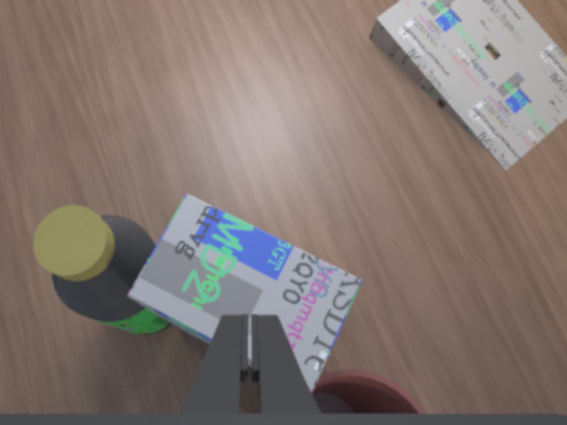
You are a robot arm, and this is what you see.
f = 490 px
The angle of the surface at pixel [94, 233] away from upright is 90 deg.
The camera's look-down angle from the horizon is 71 deg.
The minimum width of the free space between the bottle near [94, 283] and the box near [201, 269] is 0.5 centimetres.
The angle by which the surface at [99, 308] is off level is 67 deg.
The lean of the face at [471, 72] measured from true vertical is 81 deg.
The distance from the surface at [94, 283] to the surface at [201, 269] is 5.4 centimetres.
